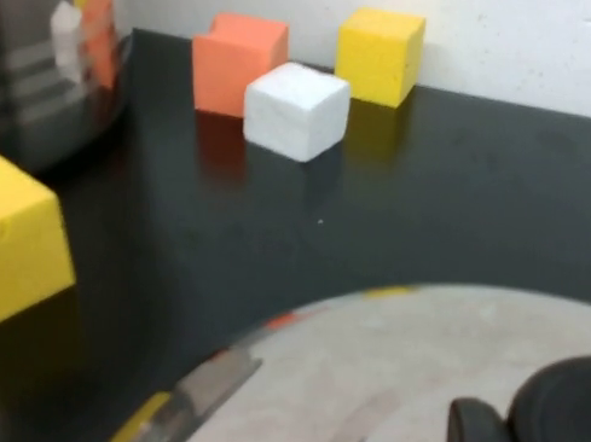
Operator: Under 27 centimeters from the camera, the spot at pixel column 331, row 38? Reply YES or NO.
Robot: NO.
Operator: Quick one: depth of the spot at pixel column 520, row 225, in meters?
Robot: 0.292
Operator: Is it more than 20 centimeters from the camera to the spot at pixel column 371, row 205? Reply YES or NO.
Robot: YES.
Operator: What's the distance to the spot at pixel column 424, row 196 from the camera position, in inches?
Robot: 11.9
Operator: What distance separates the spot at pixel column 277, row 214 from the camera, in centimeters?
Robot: 28.4
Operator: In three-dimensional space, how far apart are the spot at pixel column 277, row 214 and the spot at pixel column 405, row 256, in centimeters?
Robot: 5.3
